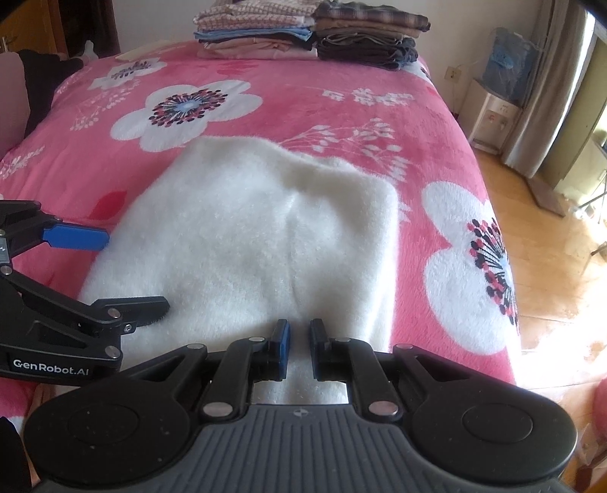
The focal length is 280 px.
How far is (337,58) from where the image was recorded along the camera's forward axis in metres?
0.542

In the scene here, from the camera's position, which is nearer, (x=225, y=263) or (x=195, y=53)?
(x=225, y=263)

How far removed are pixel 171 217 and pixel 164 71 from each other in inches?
22.29

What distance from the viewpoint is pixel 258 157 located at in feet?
0.792

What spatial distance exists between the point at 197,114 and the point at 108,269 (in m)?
0.314

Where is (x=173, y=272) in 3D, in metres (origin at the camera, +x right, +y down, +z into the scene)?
(-0.081, 0.008, 0.164)

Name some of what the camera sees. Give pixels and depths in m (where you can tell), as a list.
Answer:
- water dispenser (493, 113)
- pink flowered blanket (303, 102): 0.393 m
- white fleece garment (247, 242): 0.177 m
- wooden floor (549, 247)

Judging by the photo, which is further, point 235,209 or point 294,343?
point 235,209

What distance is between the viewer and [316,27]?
19.17 inches

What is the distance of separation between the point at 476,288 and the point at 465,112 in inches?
63.91

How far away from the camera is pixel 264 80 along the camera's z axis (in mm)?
456

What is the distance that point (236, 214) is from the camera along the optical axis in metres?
0.190

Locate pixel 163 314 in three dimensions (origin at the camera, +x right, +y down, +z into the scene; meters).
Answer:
(-0.076, 0.029, 0.138)

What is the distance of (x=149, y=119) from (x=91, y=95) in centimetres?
32.3

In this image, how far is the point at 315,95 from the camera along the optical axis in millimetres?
409

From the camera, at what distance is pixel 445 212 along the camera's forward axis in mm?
270

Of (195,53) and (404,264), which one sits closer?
(404,264)

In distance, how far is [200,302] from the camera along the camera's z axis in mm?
147
